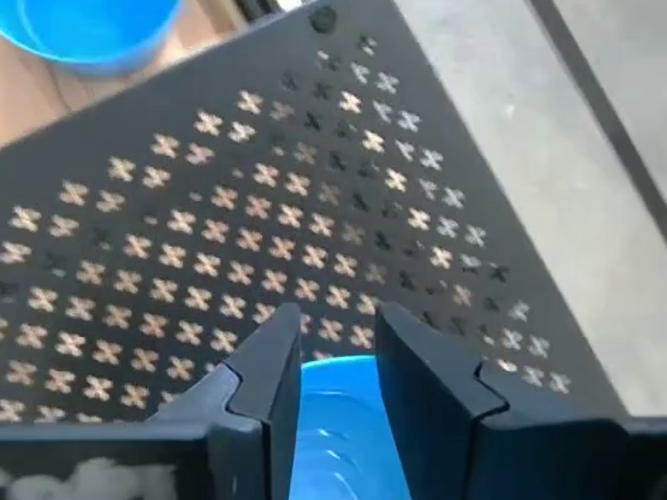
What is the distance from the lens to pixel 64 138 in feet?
0.455

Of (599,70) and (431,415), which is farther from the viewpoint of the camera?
(599,70)

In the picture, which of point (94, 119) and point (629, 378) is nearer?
point (94, 119)

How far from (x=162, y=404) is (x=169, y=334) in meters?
0.022

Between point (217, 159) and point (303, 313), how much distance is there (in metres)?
0.059

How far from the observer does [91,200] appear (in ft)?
0.457

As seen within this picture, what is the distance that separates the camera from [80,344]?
0.136m

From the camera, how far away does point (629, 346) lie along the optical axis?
1.385 m

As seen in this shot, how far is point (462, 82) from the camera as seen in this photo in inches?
51.45

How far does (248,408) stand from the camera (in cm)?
6.0

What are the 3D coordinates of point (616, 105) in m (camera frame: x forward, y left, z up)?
(1.443, -0.854, 0.437)

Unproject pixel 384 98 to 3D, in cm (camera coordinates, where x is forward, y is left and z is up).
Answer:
(16.7, -1.8, 5.4)

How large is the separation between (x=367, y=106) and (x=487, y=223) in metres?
0.061

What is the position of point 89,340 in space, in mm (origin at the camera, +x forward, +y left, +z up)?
(137, 75, -28)

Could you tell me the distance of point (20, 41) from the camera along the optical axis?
0.246 metres

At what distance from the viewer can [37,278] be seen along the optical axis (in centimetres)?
13.4

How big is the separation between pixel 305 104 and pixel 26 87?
22.0 centimetres

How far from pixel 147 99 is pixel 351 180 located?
0.239ft

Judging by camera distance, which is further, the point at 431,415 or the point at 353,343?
the point at 353,343

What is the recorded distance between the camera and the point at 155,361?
14.1 cm

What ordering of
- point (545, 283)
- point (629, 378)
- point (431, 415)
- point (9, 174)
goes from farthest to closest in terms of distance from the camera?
1. point (629, 378)
2. point (545, 283)
3. point (9, 174)
4. point (431, 415)

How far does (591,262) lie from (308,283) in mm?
1429

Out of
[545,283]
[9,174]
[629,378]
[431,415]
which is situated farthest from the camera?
[629,378]
